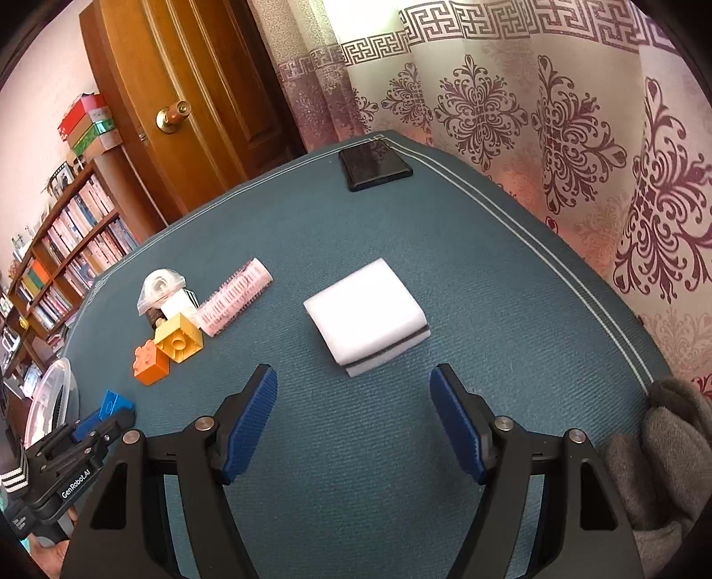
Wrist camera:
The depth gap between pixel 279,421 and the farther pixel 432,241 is 6.3 centimeters.
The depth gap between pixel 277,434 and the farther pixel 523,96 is 4.8 centimeters.
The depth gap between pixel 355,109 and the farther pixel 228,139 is 14.3 centimeters.
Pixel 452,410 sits 8.5 centimeters from the camera.
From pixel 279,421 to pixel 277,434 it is 0.8 centimeters.
